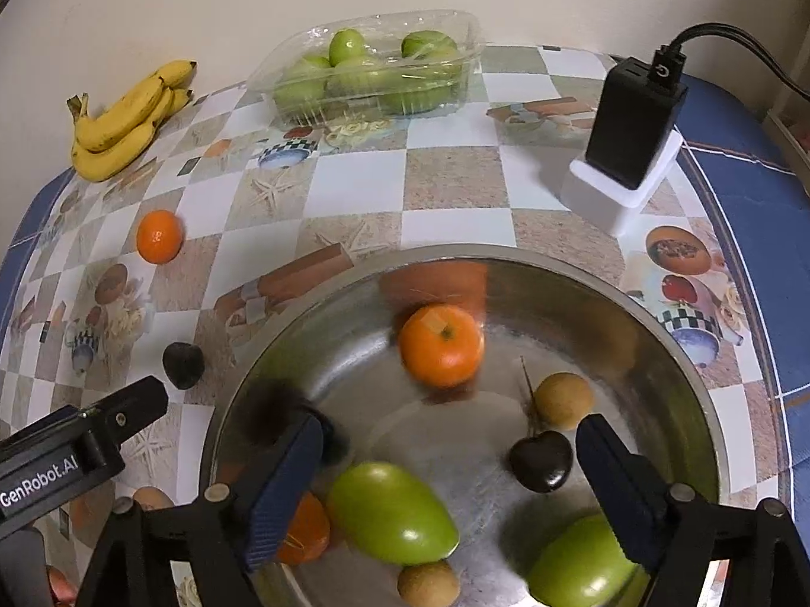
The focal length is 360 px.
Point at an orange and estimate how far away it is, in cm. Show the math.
Location: (442, 344)
Edges: (431, 303), (454, 388)
Size in the image = sqrt((454 - 431)^2 + (388 - 303)^2) = 88 px
Real size: about 3.9 cm
Depth = focal length * real size / size in the image = 360 * 3.9 / 88 = 16.0 cm
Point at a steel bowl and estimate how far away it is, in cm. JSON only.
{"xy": [656, 340], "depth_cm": 14.6}
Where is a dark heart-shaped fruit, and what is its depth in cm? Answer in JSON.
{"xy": [541, 462], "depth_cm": 13.9}
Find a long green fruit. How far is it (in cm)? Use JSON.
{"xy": [392, 512], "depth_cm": 12.0}
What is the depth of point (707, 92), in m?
0.301
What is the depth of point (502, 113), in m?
0.259
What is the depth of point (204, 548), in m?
0.048
